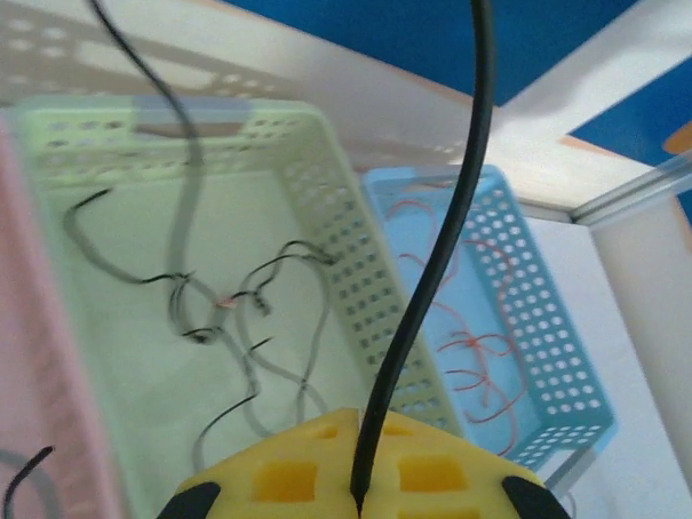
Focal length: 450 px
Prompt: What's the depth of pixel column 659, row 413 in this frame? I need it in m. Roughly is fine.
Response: 0.67

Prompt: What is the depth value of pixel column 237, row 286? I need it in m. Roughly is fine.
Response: 0.35

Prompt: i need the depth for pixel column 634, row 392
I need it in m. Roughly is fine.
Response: 0.64

